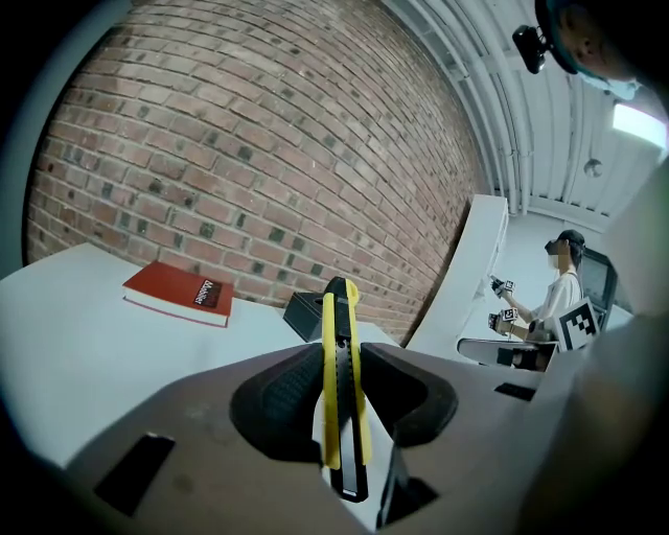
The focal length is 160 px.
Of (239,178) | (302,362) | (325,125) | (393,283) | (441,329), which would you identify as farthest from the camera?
(441,329)

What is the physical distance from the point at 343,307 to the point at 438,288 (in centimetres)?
133.8

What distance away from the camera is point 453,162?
784 millimetres

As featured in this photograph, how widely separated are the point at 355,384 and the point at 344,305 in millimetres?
58

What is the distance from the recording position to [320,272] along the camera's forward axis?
22.43 inches

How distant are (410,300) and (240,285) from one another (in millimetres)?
953

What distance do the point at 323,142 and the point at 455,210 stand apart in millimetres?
1046

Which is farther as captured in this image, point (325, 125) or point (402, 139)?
point (402, 139)

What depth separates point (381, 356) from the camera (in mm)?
77

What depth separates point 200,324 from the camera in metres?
0.26

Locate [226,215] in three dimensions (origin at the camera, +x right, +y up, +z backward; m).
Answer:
(-0.297, 0.139, -0.363)

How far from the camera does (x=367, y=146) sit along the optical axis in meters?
0.49

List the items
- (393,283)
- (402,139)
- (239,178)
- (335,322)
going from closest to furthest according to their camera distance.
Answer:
(335,322) < (239,178) < (402,139) < (393,283)

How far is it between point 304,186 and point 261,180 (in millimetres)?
127

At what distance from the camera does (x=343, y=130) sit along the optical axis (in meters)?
0.43

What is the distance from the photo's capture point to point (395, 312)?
0.93 metres

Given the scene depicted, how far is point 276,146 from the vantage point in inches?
14.24

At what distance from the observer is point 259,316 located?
0.41 meters

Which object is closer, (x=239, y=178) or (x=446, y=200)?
(x=239, y=178)

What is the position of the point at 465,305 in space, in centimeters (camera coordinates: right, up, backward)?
(84.1, -25.1, -84.9)

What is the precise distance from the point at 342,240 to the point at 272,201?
0.28 m

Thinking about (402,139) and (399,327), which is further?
(399,327)

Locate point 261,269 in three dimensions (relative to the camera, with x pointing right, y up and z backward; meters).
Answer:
(-0.232, -0.005, -0.460)
